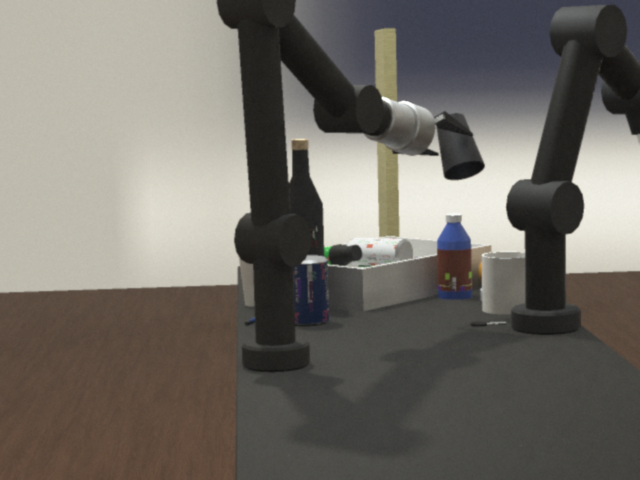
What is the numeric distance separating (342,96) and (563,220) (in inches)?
15.82

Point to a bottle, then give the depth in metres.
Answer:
(454, 260), 2.630 metres

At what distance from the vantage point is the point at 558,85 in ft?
7.620

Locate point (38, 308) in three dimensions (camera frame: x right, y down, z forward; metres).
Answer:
(-1.276, 0.311, 6.586)

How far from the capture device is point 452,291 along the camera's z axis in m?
2.638

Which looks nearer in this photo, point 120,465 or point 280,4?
point 280,4

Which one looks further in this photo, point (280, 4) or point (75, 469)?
point (75, 469)

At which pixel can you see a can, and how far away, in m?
(311, 292), 2.404 m

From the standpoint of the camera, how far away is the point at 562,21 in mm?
2340

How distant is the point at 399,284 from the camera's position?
261.2 centimetres

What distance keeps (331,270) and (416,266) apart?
0.545 ft

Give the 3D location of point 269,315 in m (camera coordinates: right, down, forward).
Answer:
(-0.072, 0.108, 2.074)

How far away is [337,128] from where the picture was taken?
225.1cm

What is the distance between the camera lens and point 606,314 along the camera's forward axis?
6065mm

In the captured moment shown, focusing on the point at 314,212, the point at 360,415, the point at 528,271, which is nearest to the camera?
the point at 360,415

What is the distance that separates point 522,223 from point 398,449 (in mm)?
754

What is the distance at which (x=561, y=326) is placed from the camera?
2284 millimetres

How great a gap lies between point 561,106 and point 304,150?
0.474 meters

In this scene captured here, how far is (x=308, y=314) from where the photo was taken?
2407 mm
